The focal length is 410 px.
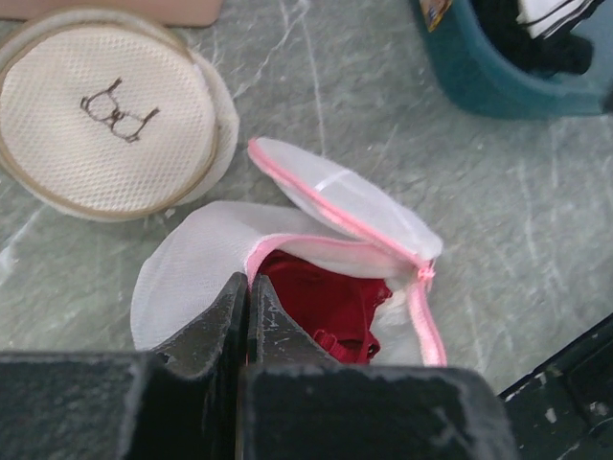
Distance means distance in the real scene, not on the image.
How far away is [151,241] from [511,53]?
41.6 cm

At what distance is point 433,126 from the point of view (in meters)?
0.448

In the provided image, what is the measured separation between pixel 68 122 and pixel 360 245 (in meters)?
0.230

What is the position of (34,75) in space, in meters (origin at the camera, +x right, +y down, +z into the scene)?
(-0.199, -0.114, 0.285)

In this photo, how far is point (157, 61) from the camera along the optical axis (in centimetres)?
32.0

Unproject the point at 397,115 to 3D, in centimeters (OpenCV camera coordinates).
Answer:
(9.3, -11.8, 43.6)

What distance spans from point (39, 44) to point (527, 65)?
0.468 m

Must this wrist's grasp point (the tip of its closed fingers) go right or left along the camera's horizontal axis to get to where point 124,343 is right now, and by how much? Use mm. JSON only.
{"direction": "left", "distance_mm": 110}

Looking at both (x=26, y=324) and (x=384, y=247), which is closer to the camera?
(x=384, y=247)

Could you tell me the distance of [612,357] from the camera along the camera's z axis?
41.3cm

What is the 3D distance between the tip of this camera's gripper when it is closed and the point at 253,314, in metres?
0.045

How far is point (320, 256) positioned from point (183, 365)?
16.5cm

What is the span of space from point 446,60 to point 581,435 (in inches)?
15.26

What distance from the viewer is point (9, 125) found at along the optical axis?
0.270 m

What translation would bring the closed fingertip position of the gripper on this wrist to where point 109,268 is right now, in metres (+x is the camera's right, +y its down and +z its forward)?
(-0.128, 0.011, 0.149)

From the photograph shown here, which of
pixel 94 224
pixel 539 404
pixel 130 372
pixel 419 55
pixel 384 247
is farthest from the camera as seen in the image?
pixel 419 55

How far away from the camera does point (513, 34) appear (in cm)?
44.9

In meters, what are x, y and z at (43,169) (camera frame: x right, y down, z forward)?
(-0.182, -0.042, 0.270)

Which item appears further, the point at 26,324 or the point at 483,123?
the point at 483,123

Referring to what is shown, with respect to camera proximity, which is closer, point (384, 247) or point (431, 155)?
point (384, 247)

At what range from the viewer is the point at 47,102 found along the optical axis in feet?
0.945

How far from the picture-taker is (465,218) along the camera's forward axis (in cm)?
42.2

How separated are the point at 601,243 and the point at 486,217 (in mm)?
148

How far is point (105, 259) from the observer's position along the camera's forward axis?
298 millimetres

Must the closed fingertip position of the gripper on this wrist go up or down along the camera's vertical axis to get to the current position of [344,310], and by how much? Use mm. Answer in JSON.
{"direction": "down", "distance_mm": 30}

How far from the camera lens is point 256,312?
10.3 cm

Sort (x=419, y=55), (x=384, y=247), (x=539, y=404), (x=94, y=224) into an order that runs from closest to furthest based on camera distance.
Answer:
(x=384, y=247)
(x=94, y=224)
(x=539, y=404)
(x=419, y=55)
